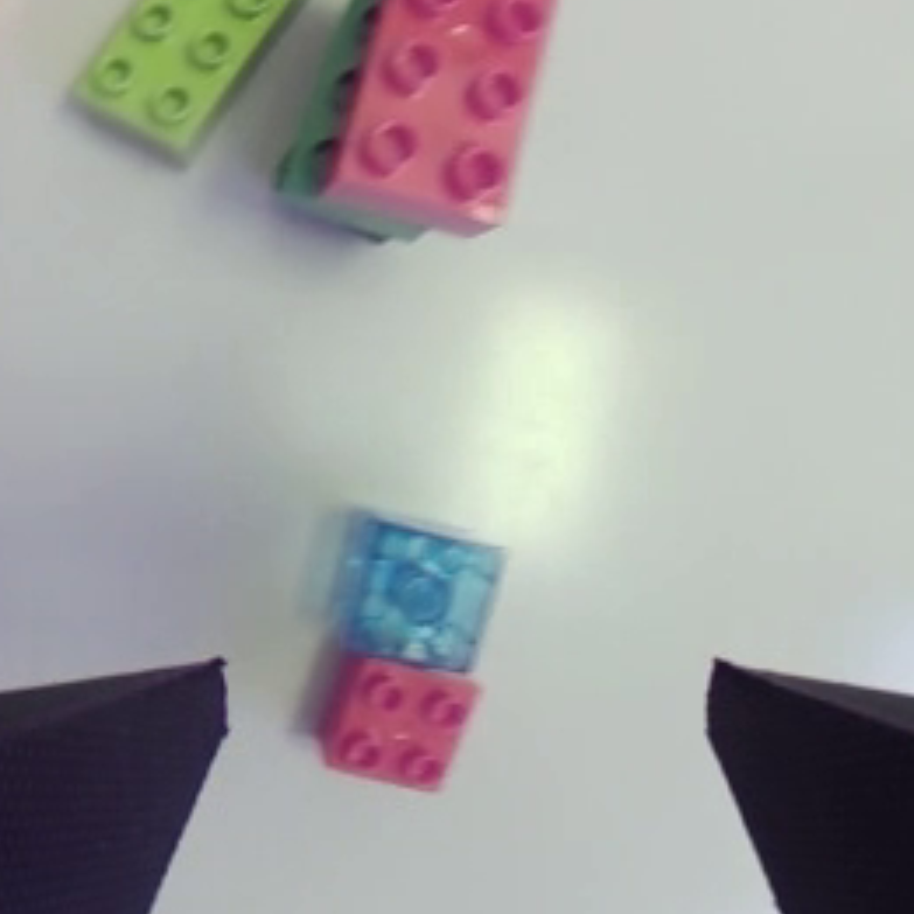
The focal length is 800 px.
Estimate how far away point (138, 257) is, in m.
0.174
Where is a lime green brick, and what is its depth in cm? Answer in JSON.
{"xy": [183, 47], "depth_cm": 15.4}
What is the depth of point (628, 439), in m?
0.218
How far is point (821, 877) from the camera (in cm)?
7.9
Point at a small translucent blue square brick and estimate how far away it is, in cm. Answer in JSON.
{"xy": [418, 572], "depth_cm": 18.4}
